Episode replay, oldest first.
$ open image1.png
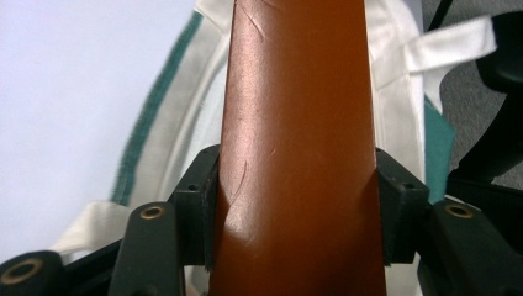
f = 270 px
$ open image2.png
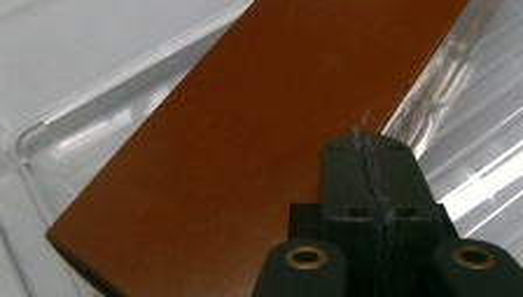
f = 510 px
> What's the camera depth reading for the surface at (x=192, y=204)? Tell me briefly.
Close to 9.5 centimeters.
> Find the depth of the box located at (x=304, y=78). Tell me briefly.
Somewhere near 10.7 centimeters.
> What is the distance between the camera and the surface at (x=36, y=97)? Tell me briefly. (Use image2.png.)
That's 20.2 centimeters.
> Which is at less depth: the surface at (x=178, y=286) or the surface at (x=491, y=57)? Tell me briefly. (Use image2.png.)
The surface at (x=178, y=286) is the nearer one.
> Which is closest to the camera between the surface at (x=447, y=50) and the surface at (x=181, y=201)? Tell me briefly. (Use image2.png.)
That would be the surface at (x=181, y=201).
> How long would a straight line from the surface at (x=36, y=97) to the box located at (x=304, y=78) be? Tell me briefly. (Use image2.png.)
Around 13.4 centimeters, point to point.
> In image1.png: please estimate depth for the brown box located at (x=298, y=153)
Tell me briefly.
Looks like 8.3 centimeters.
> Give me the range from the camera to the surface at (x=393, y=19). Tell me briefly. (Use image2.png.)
Close to 11.5 centimeters.
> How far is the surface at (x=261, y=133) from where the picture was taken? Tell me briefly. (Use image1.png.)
8.5 centimeters.
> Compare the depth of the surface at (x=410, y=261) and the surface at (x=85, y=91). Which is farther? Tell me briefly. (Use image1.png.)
The surface at (x=85, y=91) is the more distant one.
